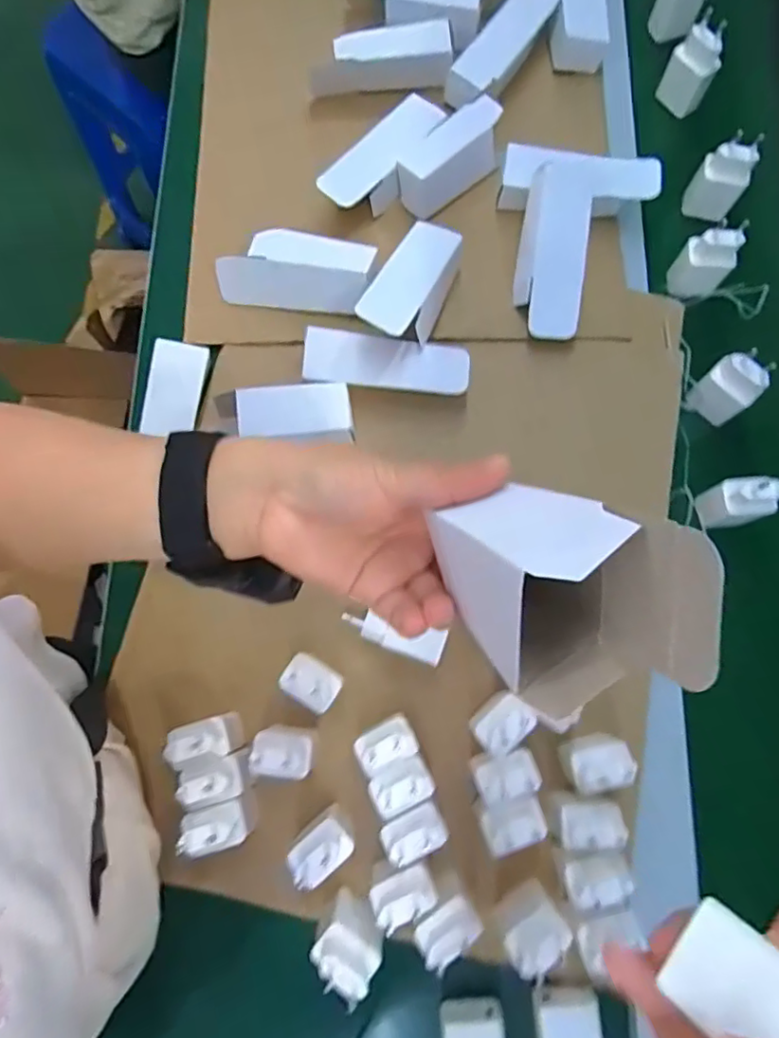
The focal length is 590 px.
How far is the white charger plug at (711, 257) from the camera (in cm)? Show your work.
Edges: (745, 223), (693, 300)
True size ~ 8.0 cm
Apparent size = sqrt((745 - 693)**2 + (300 - 223)**2) = 93 px
Distance = focal length * true size / apparent size = 590 * 8.0 / 93 = 50.8 cm
